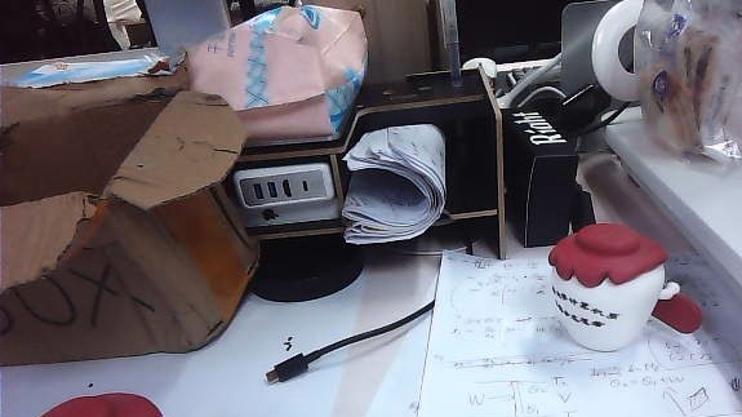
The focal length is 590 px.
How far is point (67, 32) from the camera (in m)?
2.901
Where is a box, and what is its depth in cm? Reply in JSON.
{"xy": [129, 270], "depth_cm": 36.5}
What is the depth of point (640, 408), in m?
0.324
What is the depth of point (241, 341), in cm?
42.1
